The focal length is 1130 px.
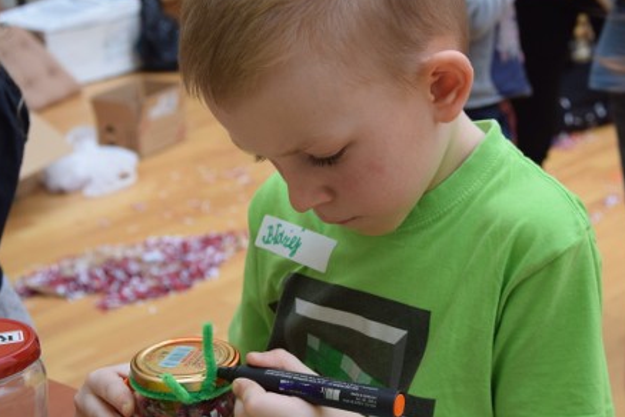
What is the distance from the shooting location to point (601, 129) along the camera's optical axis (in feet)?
15.1

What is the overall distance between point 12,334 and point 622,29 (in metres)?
1.29

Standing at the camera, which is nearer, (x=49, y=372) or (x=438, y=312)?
(x=438, y=312)

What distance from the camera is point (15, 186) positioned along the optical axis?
1.65 metres

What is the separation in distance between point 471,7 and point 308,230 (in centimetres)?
121

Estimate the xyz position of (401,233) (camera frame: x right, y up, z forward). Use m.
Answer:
(0.08, -0.02, 1.05)

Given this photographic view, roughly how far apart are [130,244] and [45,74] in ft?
4.32

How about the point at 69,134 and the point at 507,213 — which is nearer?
the point at 507,213

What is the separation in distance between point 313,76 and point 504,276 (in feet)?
0.82

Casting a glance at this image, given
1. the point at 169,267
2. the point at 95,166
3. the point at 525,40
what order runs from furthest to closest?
the point at 95,166, the point at 169,267, the point at 525,40

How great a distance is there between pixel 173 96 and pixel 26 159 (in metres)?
0.79

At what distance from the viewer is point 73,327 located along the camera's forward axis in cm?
309

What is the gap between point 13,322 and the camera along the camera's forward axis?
98 cm

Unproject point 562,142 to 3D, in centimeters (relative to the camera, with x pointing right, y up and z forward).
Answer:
(99, 26, 443)

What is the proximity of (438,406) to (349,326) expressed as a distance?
4.7 inches

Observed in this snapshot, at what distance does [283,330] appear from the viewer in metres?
1.13

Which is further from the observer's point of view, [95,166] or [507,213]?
[95,166]

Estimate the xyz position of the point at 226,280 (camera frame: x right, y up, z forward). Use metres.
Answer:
(-0.25, -0.21, 3.33)

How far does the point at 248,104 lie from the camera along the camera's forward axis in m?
0.92

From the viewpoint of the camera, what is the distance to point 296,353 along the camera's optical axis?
1.11m

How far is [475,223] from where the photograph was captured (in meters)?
1.01

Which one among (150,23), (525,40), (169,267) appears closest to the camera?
(525,40)

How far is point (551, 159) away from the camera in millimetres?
4255
